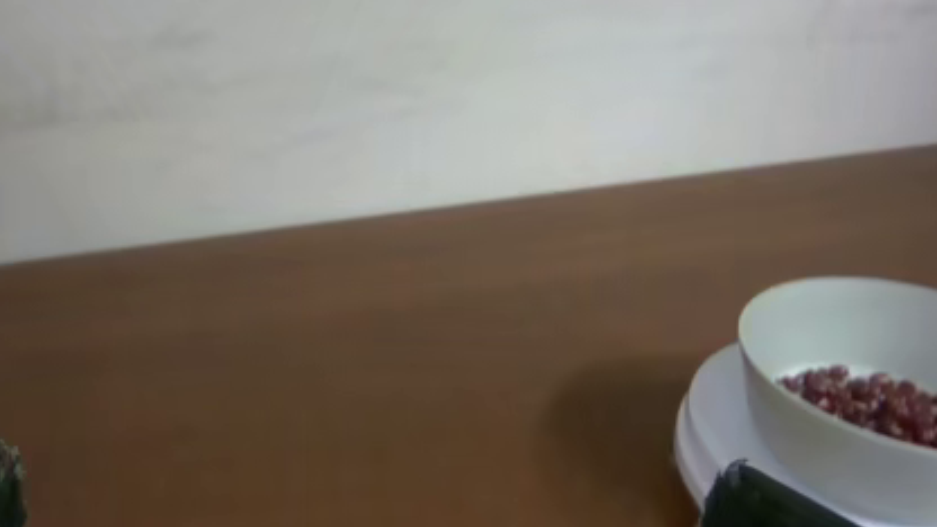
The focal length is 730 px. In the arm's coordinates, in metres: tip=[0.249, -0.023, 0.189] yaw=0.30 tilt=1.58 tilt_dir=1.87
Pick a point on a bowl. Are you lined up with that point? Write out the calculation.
Bowl: pixel (872, 325)
Going straight down, the gripper lands: below the image
Error right in the image ≈ 0.222 m
Error up in the image ≈ 0.220 m
Image right, in the arm's axes = (cos(yaw), sin(yaw)) = (cos(0.30), sin(0.30)) = (0.955, 0.296)
Image up, in the arm's axes = (-sin(yaw), cos(yaw)) = (-0.296, 0.955)
Move = error right × image right + error up × image up = 0.222 × (0.955, 0.296) + 0.220 × (-0.296, 0.955) = (0.147, 0.276) m
New position = tip + move = (0.249, -0.023) + (0.147, 0.276) = (0.396, 0.253) m
Distance to move = √(0.147² + 0.276²) = 0.313 m
Lined up (within 0.02 m)? 0.313 ≥ 0.02, so no
